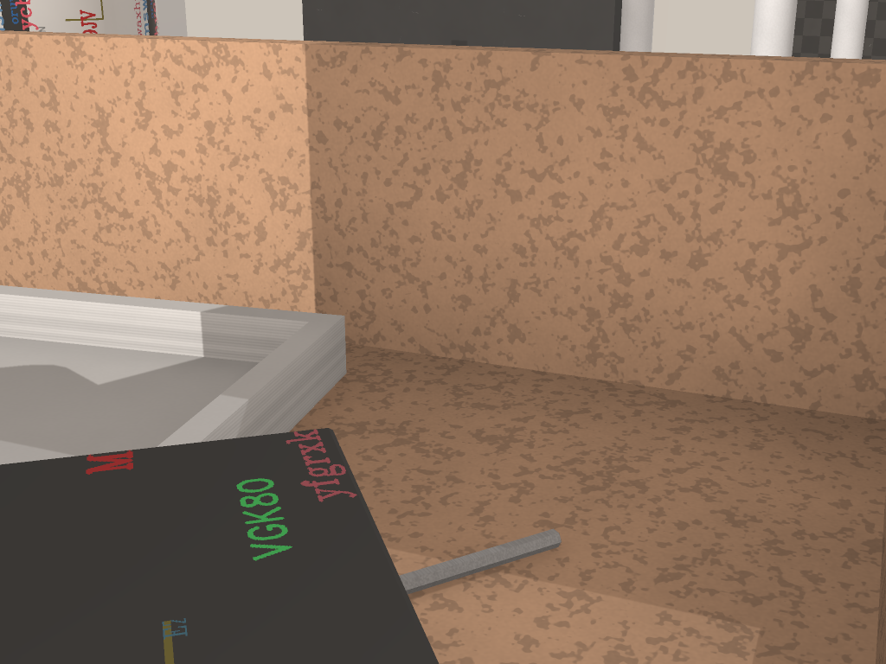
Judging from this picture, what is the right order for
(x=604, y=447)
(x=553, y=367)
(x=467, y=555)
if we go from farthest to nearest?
1. (x=553, y=367)
2. (x=604, y=447)
3. (x=467, y=555)

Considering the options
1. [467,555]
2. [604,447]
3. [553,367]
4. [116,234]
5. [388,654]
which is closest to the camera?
[388,654]

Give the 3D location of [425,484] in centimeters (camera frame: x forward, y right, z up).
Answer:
(20.0, -0.3, -2.8)

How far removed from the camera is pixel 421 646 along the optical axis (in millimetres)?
106

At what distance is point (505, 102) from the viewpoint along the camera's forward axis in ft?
0.78

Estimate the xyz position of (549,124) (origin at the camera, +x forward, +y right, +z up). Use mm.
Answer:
(235, 23, 45)

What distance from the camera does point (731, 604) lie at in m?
0.16

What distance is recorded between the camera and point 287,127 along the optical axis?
0.852 feet

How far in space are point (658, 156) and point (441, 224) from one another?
0.172 ft

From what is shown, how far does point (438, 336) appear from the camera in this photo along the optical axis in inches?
10.30

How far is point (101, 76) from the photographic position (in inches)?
10.85

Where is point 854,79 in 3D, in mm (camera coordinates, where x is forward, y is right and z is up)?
(210, 79, 48)

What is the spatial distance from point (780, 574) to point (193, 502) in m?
0.09

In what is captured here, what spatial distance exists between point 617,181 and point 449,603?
10.7cm

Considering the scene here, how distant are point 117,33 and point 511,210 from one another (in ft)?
0.49

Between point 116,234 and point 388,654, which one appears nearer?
point 388,654

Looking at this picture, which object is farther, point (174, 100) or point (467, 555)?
point (174, 100)

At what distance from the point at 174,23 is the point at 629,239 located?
87.9 cm

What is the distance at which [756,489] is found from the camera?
19.8cm

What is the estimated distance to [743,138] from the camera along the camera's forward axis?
0.724 feet

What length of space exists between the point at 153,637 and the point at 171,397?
0.420 ft

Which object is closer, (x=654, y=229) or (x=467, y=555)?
(x=467, y=555)

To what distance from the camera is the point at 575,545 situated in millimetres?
179
